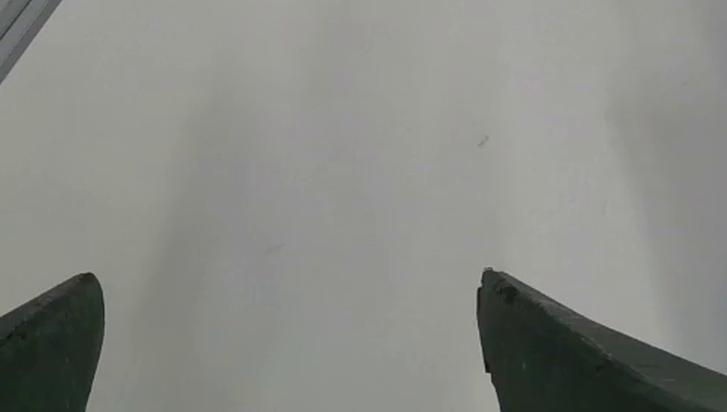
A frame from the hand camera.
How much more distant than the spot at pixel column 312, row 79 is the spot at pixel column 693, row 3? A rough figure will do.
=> About 68 millimetres
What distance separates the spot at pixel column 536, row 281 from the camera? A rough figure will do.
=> About 275 millimetres
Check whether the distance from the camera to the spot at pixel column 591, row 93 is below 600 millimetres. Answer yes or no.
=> Yes
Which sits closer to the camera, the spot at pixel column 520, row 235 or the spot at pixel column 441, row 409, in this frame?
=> The spot at pixel column 441, row 409
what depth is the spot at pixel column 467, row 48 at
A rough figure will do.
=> About 354 millimetres
